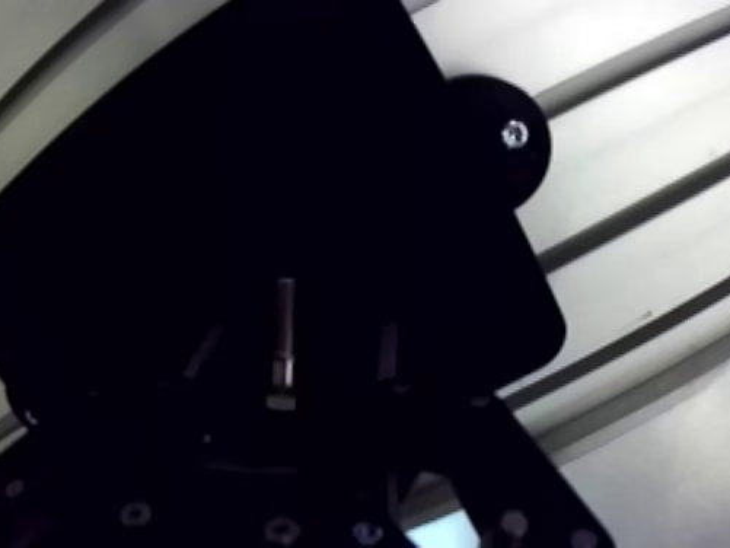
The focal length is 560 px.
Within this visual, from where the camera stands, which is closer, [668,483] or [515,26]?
[515,26]

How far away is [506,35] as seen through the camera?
0.156 m

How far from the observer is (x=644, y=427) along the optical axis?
8.12 inches

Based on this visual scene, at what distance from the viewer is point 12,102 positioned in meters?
0.168

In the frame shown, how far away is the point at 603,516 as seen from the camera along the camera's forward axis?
0.228 metres

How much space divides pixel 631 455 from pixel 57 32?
0.276 meters

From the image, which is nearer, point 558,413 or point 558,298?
point 558,298

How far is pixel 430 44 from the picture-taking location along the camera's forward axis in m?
0.158

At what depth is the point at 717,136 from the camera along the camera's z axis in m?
0.165

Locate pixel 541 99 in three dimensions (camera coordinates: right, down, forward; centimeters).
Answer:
(5.6, -5.7, 16.8)

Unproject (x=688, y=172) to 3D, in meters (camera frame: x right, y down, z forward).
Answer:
(0.113, -0.037, 0.171)

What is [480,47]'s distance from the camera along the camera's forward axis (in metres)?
0.158

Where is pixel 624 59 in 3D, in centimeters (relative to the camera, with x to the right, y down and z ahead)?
(8.4, -7.2, 16.1)

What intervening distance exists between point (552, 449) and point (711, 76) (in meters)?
0.159

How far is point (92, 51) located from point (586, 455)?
0.242 meters

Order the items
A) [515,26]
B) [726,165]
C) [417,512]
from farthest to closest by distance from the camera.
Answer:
[417,512] → [726,165] → [515,26]

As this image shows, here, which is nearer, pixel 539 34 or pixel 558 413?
pixel 539 34

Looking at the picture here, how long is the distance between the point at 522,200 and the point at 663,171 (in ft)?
0.185

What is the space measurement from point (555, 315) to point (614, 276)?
3.3cm

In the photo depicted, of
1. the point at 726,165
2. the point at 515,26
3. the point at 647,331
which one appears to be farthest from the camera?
the point at 647,331

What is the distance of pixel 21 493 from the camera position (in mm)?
92

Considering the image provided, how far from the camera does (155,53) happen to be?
6.23 inches

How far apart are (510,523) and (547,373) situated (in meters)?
0.128
